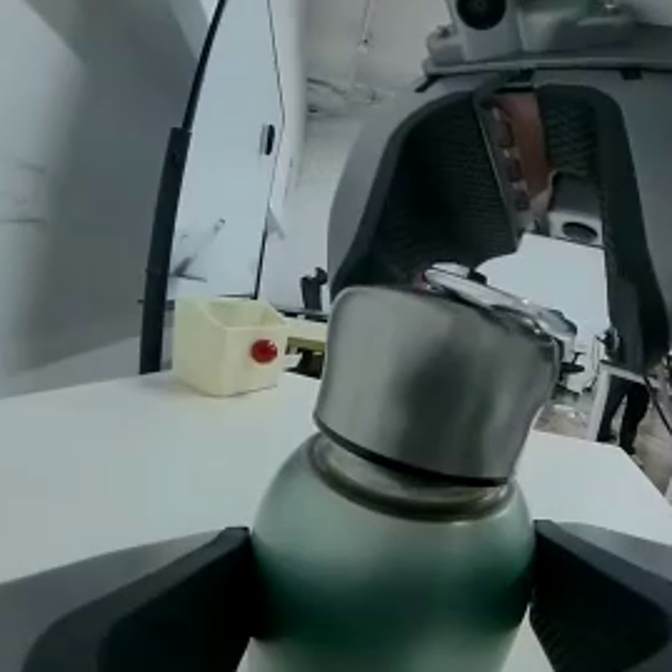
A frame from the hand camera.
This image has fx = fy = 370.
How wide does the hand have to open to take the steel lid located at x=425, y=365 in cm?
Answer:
Roughly 5.0 cm.
